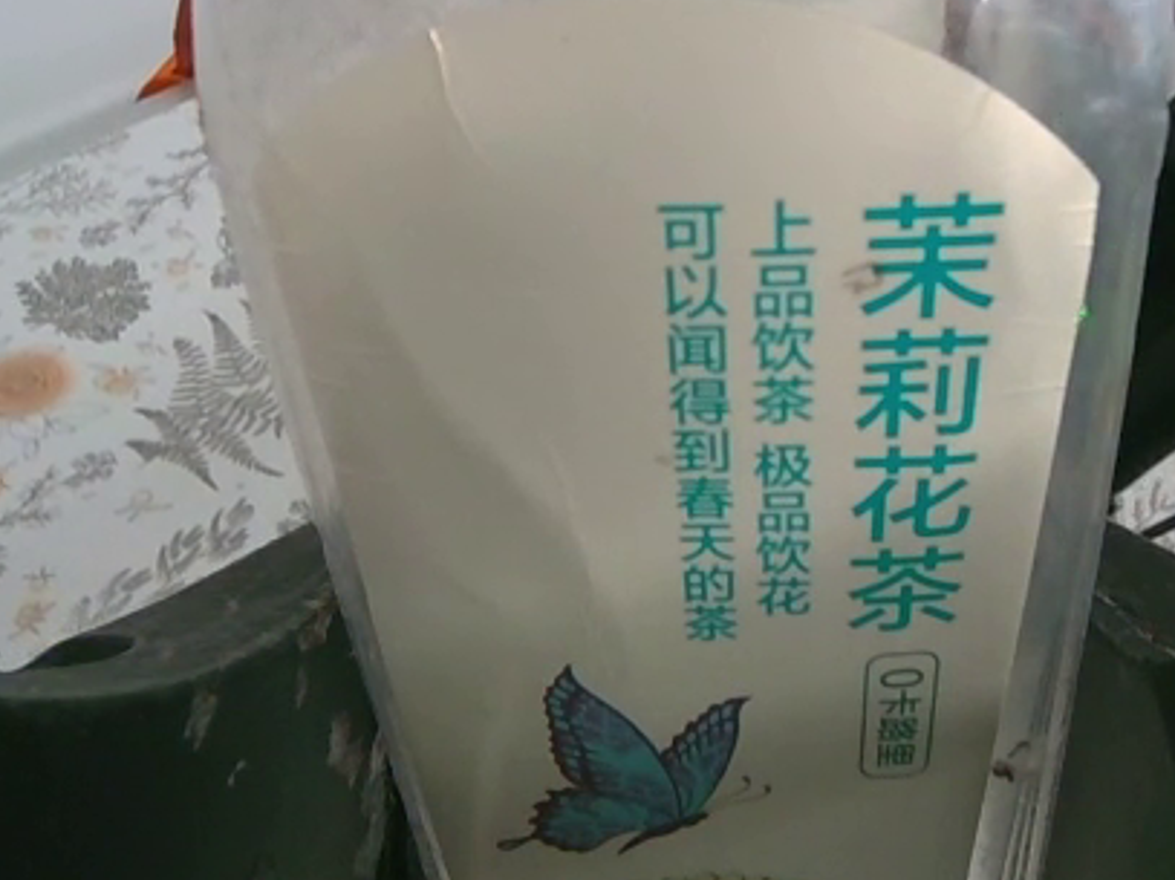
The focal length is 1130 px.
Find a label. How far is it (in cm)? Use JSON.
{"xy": [679, 295], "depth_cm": 6.0}
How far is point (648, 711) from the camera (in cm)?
7.1
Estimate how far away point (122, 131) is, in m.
0.66
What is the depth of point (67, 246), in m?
0.59
